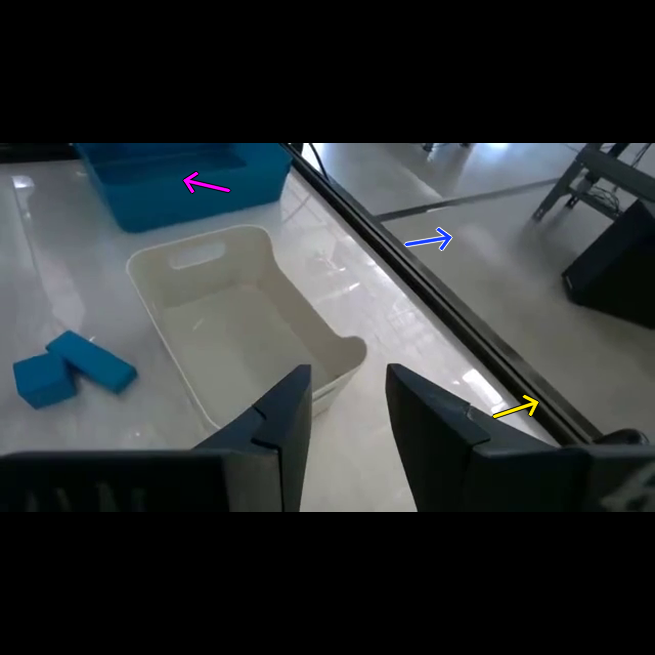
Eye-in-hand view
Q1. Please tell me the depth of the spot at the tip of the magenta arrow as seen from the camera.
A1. 39.4 cm

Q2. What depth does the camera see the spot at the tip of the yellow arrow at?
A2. 36.3 cm

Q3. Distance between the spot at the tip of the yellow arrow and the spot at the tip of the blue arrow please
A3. 193.2 cm

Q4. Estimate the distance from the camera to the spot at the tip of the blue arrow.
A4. 210.0 cm

